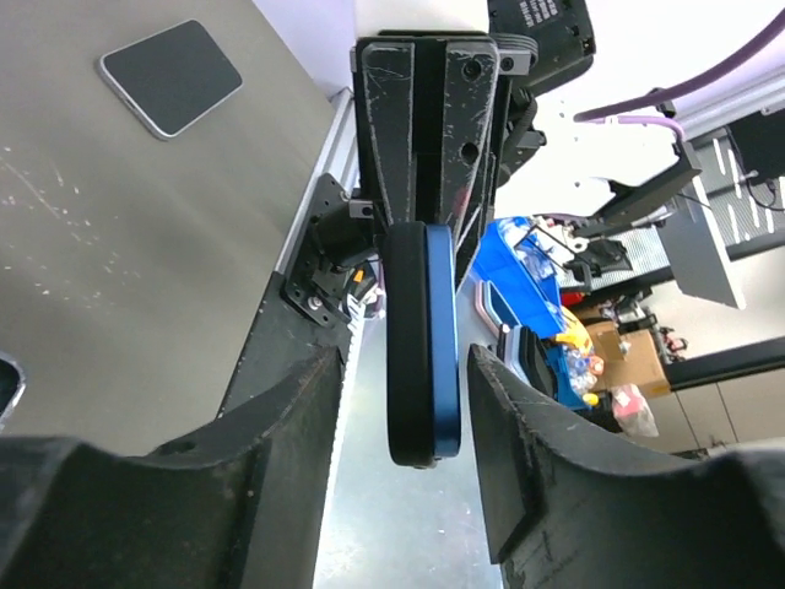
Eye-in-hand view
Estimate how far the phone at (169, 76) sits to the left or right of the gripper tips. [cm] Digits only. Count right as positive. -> -20
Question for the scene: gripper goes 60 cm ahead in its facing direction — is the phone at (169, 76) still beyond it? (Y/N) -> N
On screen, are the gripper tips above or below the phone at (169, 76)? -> below
